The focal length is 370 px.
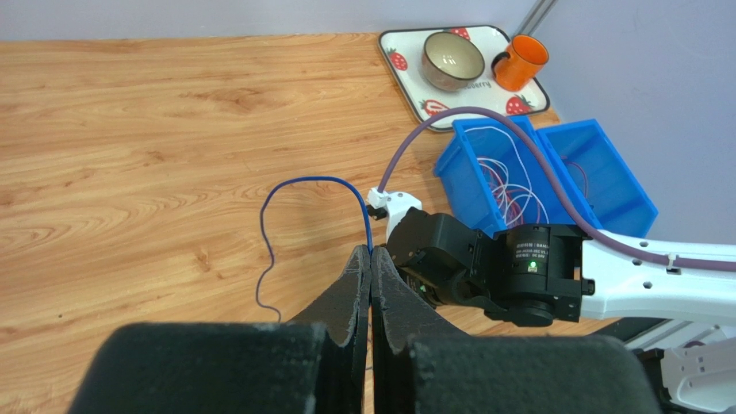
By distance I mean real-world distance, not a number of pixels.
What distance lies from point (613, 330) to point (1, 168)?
0.961 m

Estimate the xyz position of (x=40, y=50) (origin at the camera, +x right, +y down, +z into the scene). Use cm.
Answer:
(-51.6, -24.8, 57.4)

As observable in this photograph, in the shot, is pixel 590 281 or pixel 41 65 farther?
pixel 41 65

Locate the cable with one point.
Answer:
(315, 178)

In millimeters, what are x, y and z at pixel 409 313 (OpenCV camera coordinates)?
(8, 23, 83)

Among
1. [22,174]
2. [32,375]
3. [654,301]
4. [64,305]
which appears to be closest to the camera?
[654,301]

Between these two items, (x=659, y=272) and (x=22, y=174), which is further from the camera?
(x=22, y=174)

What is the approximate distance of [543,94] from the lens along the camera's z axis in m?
0.851

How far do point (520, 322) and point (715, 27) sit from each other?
680 mm

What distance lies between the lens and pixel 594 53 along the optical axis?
0.811 metres

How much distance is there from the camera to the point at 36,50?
571 millimetres

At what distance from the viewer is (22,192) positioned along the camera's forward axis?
48.1cm

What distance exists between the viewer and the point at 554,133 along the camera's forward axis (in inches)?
25.88

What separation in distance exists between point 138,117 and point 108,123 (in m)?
0.042

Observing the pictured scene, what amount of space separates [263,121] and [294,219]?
0.611 ft

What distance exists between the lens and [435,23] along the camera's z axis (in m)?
0.844

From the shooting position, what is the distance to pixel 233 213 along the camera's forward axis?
54.7cm

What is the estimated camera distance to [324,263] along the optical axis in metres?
0.551
